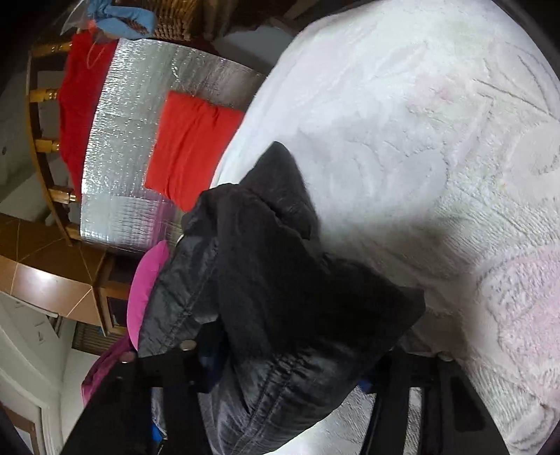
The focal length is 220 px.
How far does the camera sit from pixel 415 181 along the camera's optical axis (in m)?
0.099

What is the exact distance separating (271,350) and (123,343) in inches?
45.28

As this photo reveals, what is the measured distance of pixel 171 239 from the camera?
38.57 inches

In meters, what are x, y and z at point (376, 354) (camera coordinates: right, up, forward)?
(0.038, -0.044, 0.075)

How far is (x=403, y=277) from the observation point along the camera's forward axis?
102 mm

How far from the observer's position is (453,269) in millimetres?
78

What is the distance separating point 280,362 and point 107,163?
99.2 cm

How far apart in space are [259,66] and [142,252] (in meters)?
1.020

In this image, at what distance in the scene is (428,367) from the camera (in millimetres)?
63

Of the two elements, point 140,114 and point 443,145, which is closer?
point 443,145

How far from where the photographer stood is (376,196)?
12.3 cm

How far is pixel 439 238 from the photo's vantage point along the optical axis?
0.283 feet

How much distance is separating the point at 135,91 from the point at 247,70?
1.451 ft

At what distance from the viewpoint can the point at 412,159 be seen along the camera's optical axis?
100mm

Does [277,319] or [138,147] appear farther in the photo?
[138,147]

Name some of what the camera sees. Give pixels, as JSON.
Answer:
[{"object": "jacket", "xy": [273, 298]}]

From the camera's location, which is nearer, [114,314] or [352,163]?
[352,163]

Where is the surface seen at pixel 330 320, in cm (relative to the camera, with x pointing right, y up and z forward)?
(2.0, -3.1, 8.6)
